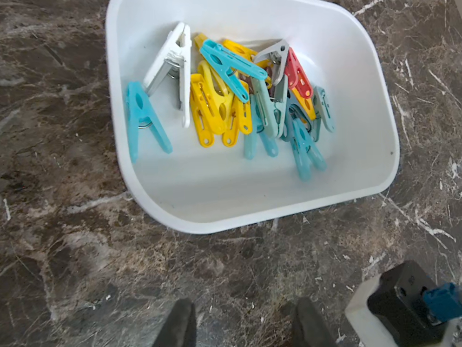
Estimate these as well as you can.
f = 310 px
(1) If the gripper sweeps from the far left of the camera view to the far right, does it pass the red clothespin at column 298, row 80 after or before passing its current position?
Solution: after
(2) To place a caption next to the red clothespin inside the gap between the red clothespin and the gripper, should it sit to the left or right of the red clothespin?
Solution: left
